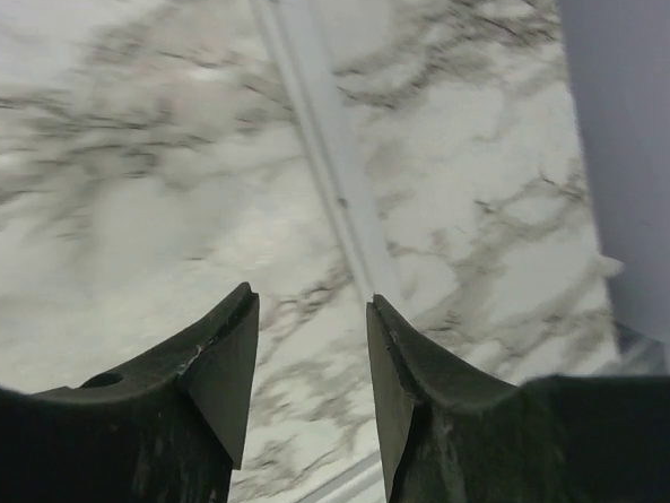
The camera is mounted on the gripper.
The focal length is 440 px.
nearest to cam (the point at (115, 249)|the point at (321, 217)): The point at (115, 249)
the point at (51, 201) distance from lens: 0.189m
the point at (445, 111) observed depth: 0.250m
